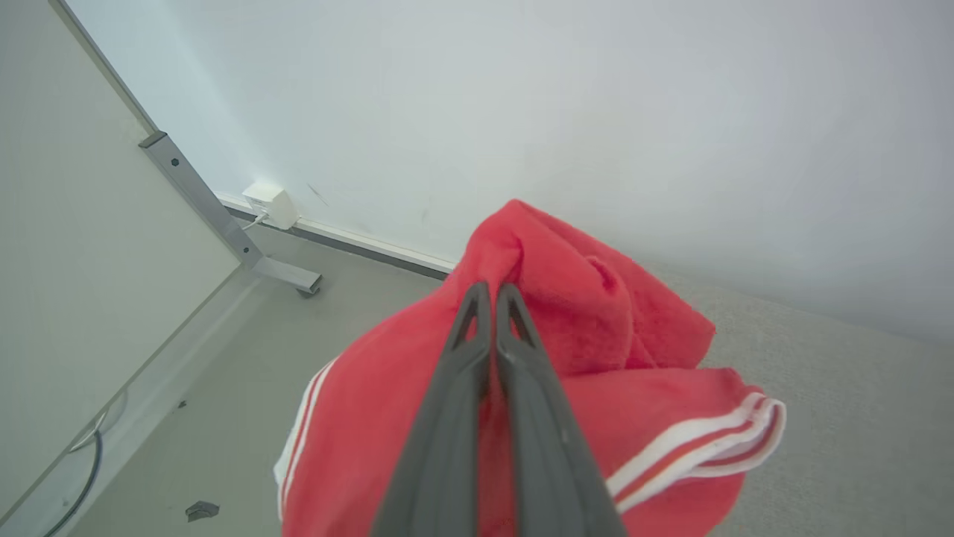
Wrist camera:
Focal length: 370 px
Verify: width of the white box located at x=270, y=205 > 19 centimetres? Answer yes or no. -> No.
Give me the direct distance from the small dark scrap located at x=201, y=510 to the white box located at x=270, y=205. -> ~58.0 centimetres.
Depth-wise, the pale panel located at x=74, y=261 or the metal leg located at x=216, y=208: which comes first? -> The pale panel.
